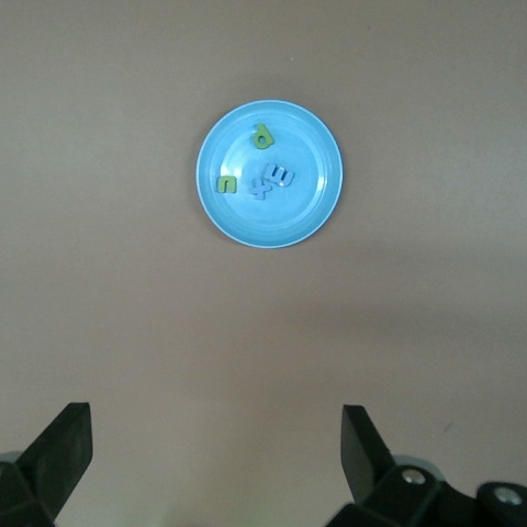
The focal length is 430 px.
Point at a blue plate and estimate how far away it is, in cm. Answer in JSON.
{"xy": [269, 159], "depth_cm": 60.0}
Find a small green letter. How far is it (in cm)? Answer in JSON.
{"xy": [262, 137], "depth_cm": 59.4}
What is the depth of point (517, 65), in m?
0.577
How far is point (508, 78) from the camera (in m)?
0.580
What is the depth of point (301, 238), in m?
0.598
